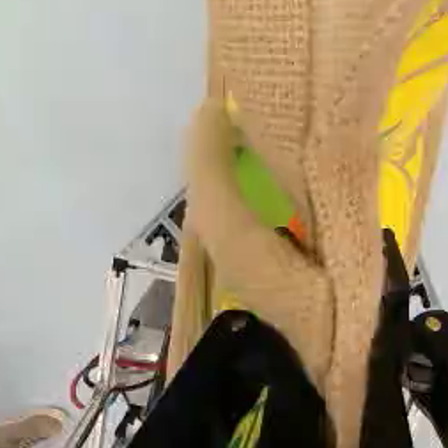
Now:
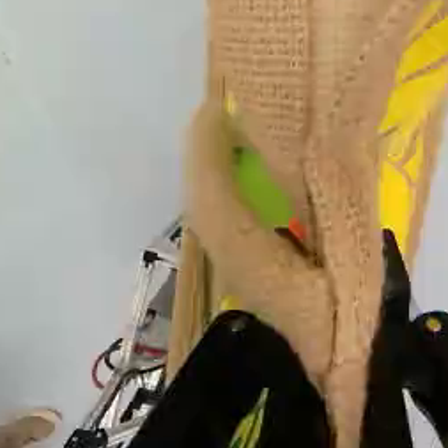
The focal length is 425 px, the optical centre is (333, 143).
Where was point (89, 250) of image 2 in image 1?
[79, 245]
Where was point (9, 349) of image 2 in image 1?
[8, 349]
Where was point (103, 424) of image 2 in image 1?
out of view
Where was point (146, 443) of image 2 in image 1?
on the gripper
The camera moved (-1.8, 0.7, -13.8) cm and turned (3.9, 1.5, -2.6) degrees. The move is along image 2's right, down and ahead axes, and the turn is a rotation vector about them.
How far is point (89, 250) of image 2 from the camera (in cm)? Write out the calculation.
Match in image 1: (79, 245)
Lens distortion: small
Without the rotation = (79, 245) rotated by (-3.9, -1.5, 2.6) degrees = (54, 266)
Shift in x = 54 − 89 = -35 px
Pixels from centre = 54 − 333 = -279 px
Depth = (focal length × move right − pixels from centre × move ahead) ÷ shift = (425 × (-1.8) − (-279) × (-13.8)) ÷ (-35) = (-765 − 3850.2) ÷ (-35) = -4615.2 ÷ (-35) = 131.9 cm
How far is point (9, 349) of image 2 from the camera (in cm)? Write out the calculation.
Match in image 1: (8, 349)
Lens distortion: too large to triangulate
Depth ≈ 136.6 cm
